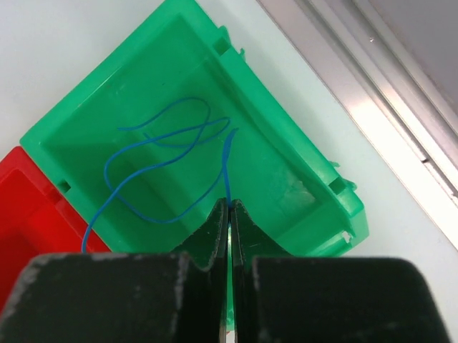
how much do we shift the wrist sideways to center the fingers on the red plastic bin @ (40, 223)
Give it in meters.
0.163 meters left
How far must the end effector move forward until its tips are level with the red plastic bin @ (40, 223)? Give it in meters.
Approx. 0.035 meters
